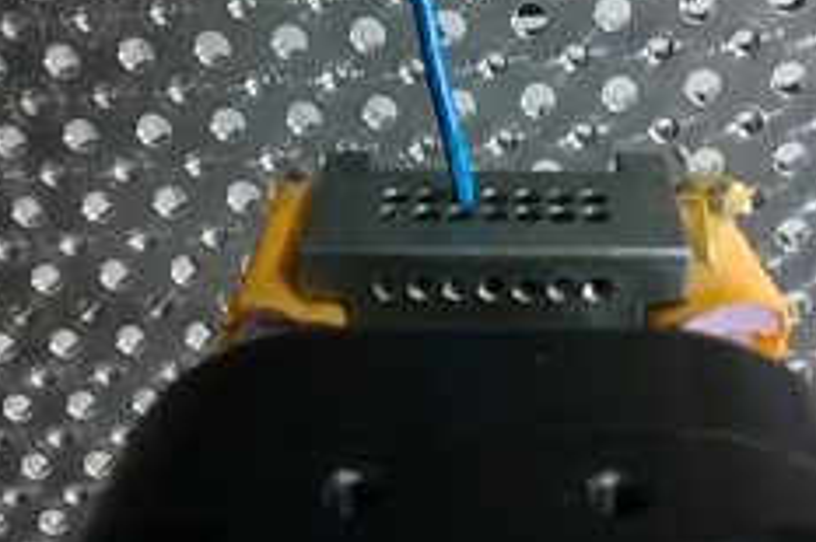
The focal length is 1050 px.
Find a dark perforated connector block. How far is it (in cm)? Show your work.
Position in the image: (562, 257)
Edges: (302, 239), (684, 243)
Size in the image = √((684 − 302)² + (243 − 239)²) = 382 px
Physical size ≈ 4.1 cm
Distance = focal length × physical size / size in the image = 1050 × 4.1 / 382 = 11.3 cm
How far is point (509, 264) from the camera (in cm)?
11.1
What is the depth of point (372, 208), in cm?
11.8
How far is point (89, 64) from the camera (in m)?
0.270
